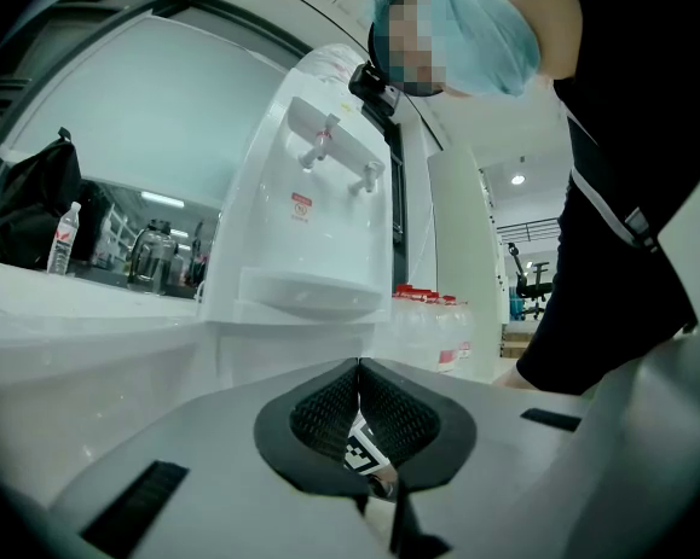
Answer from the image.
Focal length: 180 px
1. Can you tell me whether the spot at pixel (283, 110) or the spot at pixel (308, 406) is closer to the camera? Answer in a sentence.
The closer one is the spot at pixel (308, 406).
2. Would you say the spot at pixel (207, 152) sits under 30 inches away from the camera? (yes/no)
Yes
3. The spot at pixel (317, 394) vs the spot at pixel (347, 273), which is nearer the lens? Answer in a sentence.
The spot at pixel (317, 394) is in front.
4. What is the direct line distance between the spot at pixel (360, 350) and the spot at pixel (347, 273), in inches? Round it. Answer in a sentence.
I'd say 6 inches.
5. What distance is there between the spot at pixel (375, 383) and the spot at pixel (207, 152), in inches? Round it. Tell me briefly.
Best guess: 27 inches.
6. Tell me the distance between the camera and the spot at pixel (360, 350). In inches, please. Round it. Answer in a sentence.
It's roughly 12 inches from the lens.
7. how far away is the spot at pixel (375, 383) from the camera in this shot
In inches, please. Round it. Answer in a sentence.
I'd say 3 inches.
